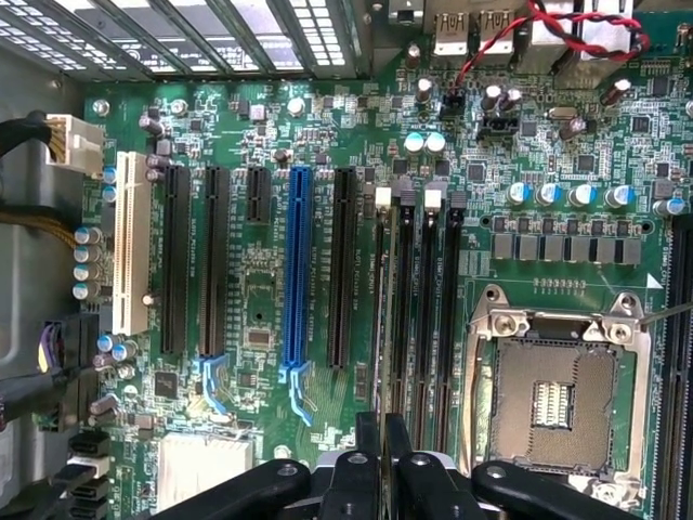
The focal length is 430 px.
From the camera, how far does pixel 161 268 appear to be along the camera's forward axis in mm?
211

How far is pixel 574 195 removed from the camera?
180mm

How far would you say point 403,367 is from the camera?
0.640ft

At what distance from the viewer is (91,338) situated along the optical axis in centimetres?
21.1

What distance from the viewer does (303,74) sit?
196 millimetres

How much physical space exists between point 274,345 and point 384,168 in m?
0.099

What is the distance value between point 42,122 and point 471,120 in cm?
18.1

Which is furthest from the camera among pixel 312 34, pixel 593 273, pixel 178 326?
pixel 178 326

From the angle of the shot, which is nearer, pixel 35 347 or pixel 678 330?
pixel 678 330

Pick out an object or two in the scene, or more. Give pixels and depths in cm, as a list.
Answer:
- motherboard (260, 271): 20.6 cm
- ram (380, 324): 19.7 cm

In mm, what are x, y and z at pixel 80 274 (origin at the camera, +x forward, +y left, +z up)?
(208, 130, -5)

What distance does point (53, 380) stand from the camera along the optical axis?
16.2 cm

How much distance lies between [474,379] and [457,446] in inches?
1.27

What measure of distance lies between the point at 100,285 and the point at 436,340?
0.555 feet

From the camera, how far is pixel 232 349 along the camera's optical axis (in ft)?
0.684

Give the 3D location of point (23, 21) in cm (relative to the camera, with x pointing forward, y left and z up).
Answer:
(15.7, 12.0, 9.1)

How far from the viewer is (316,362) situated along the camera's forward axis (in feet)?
0.667

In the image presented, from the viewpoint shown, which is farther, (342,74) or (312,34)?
(342,74)
